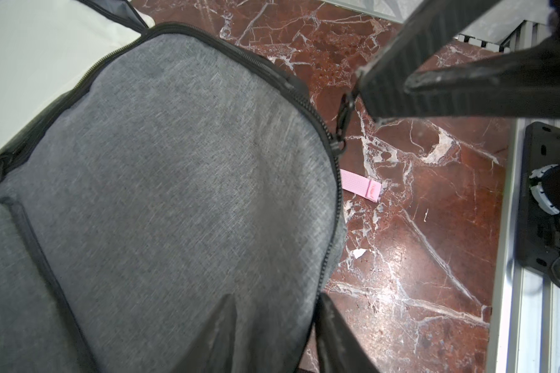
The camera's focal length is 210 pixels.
Robot, is the zip at pixel x=260, y=66 under 30 cm from your finger tips?
=> yes
